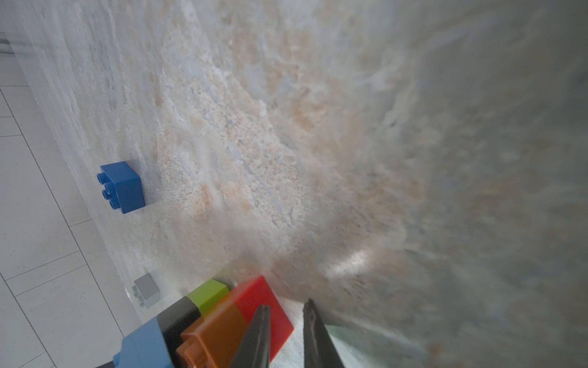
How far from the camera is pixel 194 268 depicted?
0.573 ft

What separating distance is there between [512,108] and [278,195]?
67mm

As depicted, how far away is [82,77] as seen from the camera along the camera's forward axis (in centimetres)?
20.0

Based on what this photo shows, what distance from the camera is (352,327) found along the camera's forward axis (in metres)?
0.083

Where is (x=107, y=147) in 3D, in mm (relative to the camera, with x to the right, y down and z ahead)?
(-191, -47, 222)

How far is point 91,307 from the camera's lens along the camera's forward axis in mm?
550

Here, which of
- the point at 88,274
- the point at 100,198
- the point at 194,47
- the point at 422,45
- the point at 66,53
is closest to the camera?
the point at 422,45

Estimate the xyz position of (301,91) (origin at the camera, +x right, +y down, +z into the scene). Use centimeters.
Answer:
(0.5, -3.0, 6.5)

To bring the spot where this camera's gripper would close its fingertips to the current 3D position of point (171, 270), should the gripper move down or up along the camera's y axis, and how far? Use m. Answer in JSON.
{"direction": "down", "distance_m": 0.026}

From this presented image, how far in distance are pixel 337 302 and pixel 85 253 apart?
2.392 feet

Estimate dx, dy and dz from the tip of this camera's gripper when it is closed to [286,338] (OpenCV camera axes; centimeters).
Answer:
(0.0, 2.1, 1.4)

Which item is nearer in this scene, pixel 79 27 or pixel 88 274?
pixel 79 27

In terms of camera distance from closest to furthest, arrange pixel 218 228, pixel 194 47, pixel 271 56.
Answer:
pixel 271 56, pixel 194 47, pixel 218 228

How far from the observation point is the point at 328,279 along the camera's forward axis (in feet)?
0.272

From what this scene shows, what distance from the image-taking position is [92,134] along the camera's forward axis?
25.0 centimetres

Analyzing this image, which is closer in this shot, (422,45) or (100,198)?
(422,45)

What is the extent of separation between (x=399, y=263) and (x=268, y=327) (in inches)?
2.04

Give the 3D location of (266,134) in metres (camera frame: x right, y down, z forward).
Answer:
(-0.007, -0.021, 0.079)

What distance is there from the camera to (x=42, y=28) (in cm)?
23.1

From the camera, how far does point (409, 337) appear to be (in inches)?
2.70

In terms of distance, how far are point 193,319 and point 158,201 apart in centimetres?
10.1

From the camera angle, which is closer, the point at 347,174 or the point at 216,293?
the point at 347,174

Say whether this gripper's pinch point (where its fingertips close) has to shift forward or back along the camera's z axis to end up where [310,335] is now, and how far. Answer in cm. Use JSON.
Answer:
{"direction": "back", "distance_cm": 2.1}

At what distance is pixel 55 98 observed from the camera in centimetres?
31.9

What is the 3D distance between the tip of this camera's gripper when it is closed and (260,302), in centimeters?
1.8

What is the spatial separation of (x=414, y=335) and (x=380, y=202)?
0.142 ft

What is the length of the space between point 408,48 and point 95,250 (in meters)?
0.771
